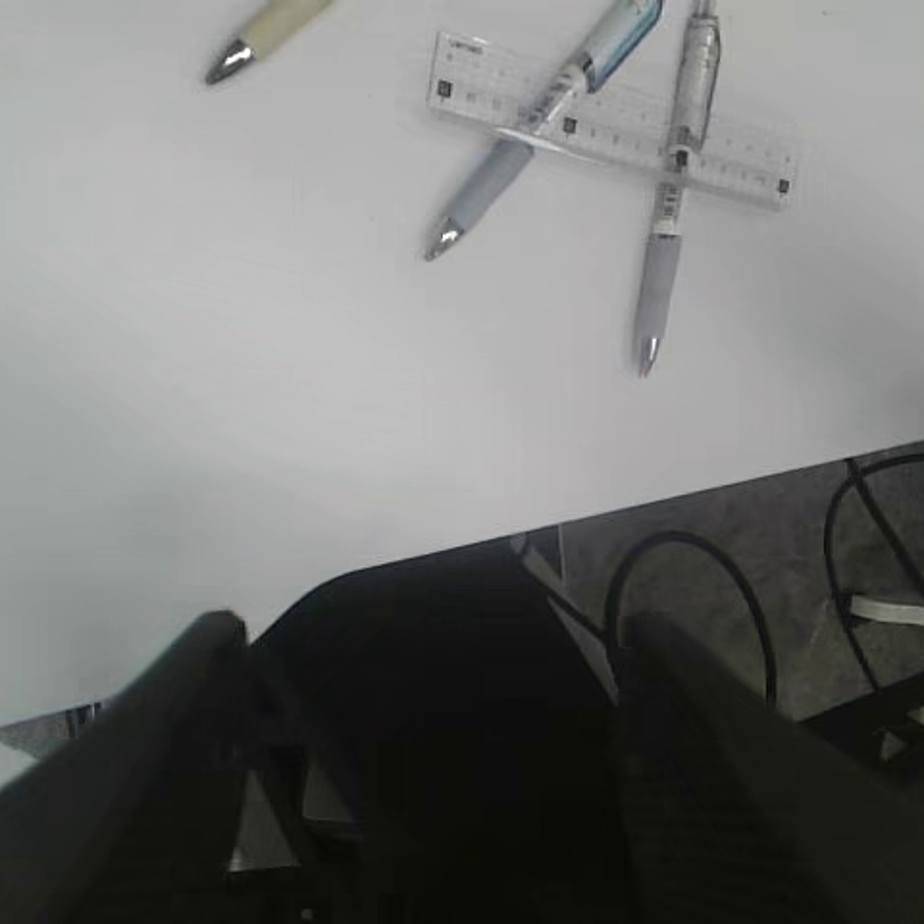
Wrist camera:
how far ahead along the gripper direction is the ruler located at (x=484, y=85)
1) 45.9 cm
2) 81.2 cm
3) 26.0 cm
3)
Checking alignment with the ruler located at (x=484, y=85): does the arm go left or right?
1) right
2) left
1)
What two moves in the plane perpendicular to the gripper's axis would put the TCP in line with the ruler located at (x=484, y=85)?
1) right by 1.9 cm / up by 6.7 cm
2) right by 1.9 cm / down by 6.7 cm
1)
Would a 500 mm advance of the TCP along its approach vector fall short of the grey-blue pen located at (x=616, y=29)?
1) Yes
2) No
2)
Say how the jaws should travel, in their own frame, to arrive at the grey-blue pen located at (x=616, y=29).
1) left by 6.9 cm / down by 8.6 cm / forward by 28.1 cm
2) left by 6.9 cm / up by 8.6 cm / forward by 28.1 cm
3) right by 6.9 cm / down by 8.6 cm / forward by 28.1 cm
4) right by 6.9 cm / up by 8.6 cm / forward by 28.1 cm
4)
